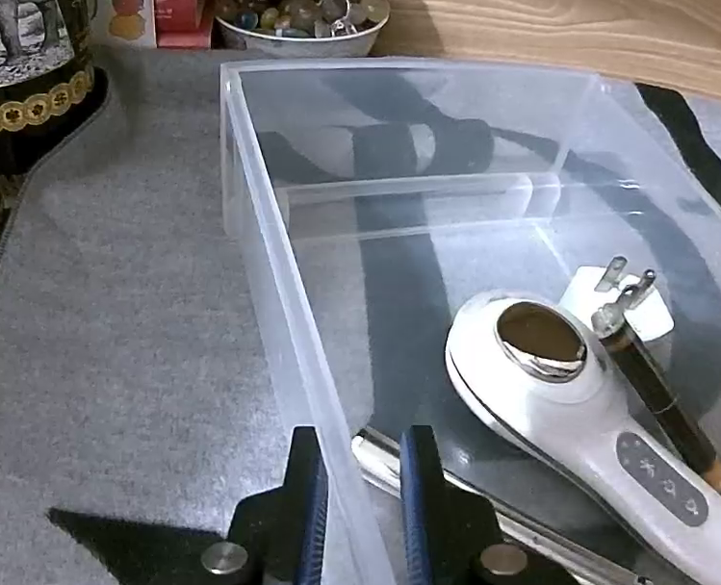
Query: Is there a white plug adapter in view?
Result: Yes.
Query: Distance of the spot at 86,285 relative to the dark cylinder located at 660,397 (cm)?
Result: 22 cm.
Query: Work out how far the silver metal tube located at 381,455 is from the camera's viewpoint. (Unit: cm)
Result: 18 cm.
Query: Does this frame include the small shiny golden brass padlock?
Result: No.
